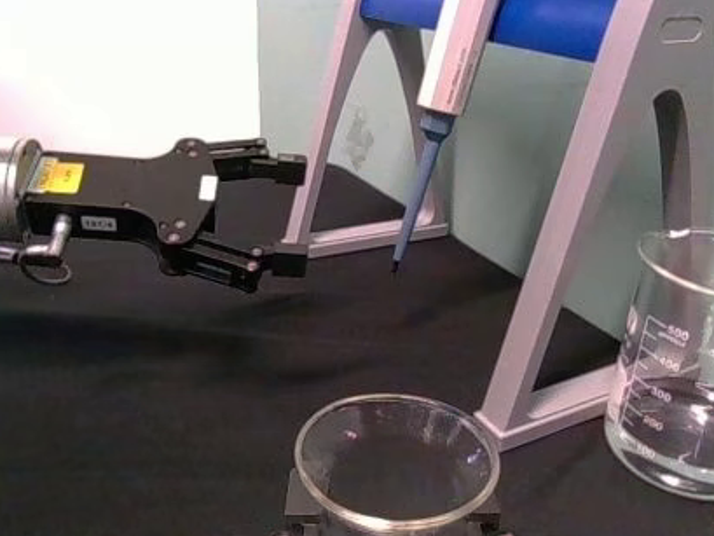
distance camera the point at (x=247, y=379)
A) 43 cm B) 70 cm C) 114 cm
A) 43 cm
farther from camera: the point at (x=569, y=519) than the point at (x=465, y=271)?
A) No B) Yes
A) No
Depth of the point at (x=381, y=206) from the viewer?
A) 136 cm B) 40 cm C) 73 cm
C) 73 cm
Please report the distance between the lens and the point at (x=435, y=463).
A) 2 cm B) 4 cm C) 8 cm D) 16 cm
D) 16 cm
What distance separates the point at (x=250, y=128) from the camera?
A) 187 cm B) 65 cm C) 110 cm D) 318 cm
C) 110 cm
